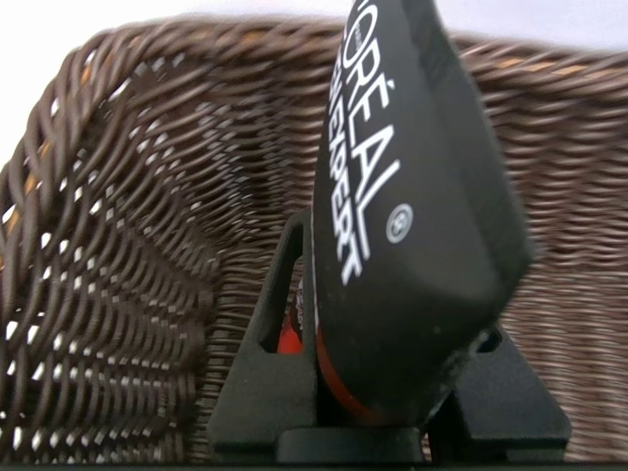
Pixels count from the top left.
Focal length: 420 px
Could you estimate how far the spot at (54, 120) is from the camera?
A) 131 millimetres B) 204 millimetres
Answer: A
Give me the depth of the spot at (274, 126).
A) 328 millimetres B) 169 millimetres
Answer: B
How far is it from the spot at (194, 363) over to the spot at (54, 120)?
A) 111 millimetres B) 74 millimetres
Answer: A
depth from camera for the spot at (198, 112)
A) 164 millimetres B) 322 millimetres C) 84 millimetres
Answer: A
